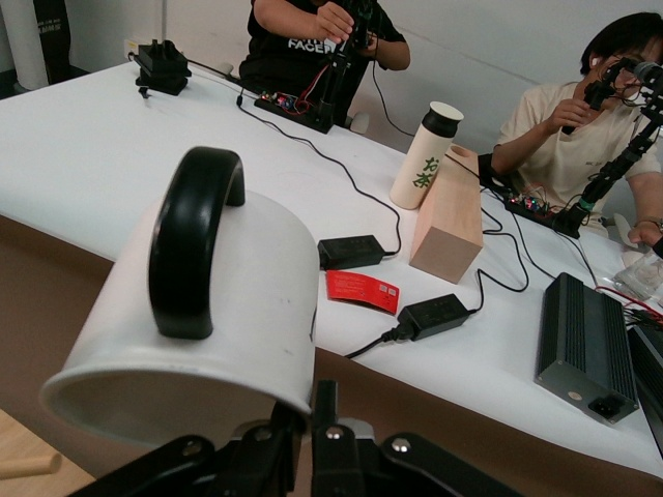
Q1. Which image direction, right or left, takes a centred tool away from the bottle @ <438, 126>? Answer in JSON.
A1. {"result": "left"}

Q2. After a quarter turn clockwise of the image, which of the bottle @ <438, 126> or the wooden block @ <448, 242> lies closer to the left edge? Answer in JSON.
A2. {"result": "the wooden block"}

